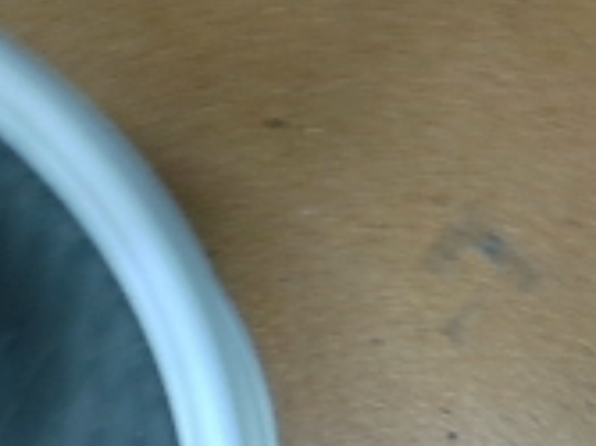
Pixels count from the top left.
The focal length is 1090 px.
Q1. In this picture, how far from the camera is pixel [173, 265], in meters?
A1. 0.263 meters

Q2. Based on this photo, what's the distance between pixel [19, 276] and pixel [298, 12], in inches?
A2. 9.0 inches

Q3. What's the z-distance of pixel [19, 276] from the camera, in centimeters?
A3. 27.4 centimeters

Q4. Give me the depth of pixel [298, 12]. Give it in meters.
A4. 0.468 meters

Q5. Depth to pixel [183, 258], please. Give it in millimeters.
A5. 268 millimeters

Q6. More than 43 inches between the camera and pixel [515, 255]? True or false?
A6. False

